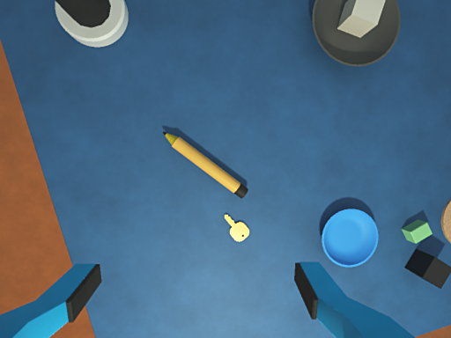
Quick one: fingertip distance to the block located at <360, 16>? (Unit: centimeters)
The block located at <360, 16> is located 39.6cm from the end effector's fingertips.

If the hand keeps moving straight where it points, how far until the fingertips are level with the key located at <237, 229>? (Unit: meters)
In the pointing direction, the distance still to close between the jaws and the key located at <237, 229> is 0.254m.

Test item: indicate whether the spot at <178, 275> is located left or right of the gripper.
Relative to the end effector, the spot at <178, 275> falls on the left.

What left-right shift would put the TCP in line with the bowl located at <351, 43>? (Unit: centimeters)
Laterally, the bowl located at <351, 43> lies away from the gripper tips by 20.9cm right.

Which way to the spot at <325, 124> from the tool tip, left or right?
Horizontally, the spot at <325, 124> is offset from the gripper to the right.

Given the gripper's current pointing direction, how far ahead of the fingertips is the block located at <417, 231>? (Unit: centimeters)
To be level with the block located at <417, 231>, the gripper must still advance 25.4cm.

